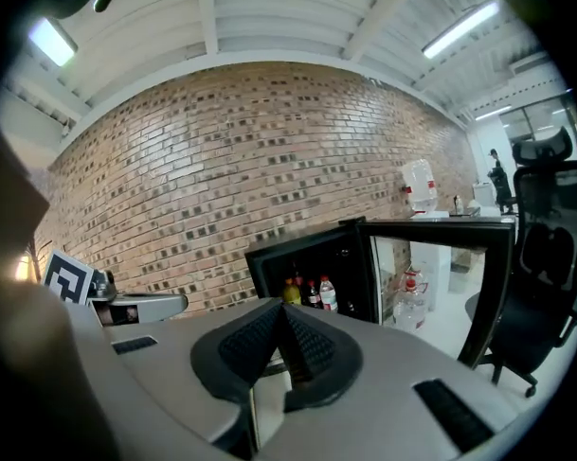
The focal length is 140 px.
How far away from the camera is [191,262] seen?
2.339 ft

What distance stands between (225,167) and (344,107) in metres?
1.065

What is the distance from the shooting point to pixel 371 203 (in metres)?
0.976

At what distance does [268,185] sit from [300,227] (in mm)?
315

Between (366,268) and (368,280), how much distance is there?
0.146ft

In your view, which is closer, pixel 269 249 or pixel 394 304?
pixel 269 249

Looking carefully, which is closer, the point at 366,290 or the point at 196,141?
the point at 366,290

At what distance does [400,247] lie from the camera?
106.8 centimetres

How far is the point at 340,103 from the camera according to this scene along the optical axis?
2.975ft

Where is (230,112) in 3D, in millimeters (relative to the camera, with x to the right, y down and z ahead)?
(-371, -768, 725)

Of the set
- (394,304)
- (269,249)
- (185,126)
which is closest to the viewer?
(269,249)

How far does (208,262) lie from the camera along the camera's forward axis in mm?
737

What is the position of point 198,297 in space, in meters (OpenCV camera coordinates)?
(-0.534, 0.405, 0.723)

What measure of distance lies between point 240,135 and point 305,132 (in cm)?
42.9

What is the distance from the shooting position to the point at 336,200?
0.904m

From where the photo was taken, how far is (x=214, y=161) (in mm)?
723

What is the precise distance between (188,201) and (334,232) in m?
0.777

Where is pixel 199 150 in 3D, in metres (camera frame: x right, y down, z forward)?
(-0.527, -0.472, 0.697)

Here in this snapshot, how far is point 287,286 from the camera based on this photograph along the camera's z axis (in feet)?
1.827

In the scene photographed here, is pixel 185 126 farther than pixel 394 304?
No

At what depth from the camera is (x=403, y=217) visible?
1069 mm

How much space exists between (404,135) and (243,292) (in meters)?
2.035

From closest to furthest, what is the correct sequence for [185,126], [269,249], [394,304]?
[269,249] < [185,126] < [394,304]
